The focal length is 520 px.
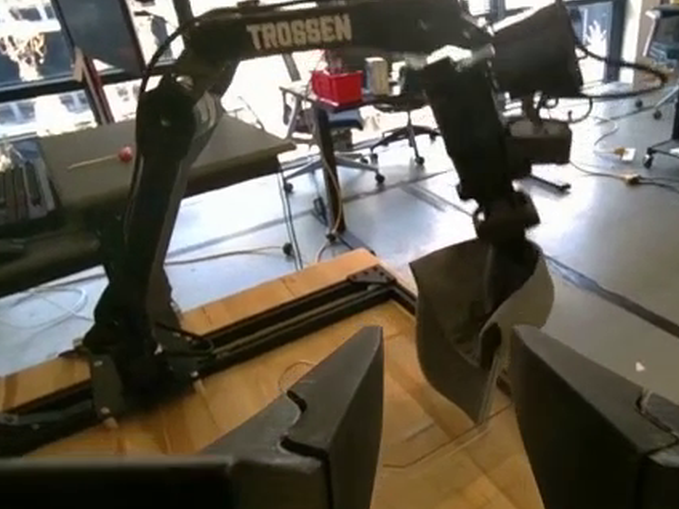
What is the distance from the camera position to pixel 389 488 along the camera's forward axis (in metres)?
0.527

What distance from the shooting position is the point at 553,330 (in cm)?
201.6

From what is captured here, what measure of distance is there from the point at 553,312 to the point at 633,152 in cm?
201.1

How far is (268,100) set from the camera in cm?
356.9

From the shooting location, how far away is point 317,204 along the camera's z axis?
3.378m

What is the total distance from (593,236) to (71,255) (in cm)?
243.4

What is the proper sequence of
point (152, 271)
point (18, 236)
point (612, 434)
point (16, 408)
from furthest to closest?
1. point (18, 236)
2. point (16, 408)
3. point (152, 271)
4. point (612, 434)

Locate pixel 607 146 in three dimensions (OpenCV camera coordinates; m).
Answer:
(2.015, -0.816, 3.675)

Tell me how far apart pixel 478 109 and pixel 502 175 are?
0.222 feet

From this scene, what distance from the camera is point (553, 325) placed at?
6.681 ft

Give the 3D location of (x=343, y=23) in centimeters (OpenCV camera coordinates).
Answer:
(0.4, -19.4, 43.6)

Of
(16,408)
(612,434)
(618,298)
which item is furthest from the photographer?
(618,298)

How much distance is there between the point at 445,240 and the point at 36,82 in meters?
2.731

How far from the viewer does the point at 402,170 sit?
380.4 cm

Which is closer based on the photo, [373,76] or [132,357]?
[132,357]

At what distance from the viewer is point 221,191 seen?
12.698 feet

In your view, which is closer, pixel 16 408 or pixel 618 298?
pixel 16 408

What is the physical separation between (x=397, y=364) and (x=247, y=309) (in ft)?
0.953

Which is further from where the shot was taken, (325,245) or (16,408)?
(325,245)

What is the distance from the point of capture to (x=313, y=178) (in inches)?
144.47

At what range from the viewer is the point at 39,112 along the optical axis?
3517mm

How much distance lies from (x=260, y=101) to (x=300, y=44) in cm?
327.8

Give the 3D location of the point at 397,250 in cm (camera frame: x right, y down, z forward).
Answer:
(31.8, -2.2, 275.6)
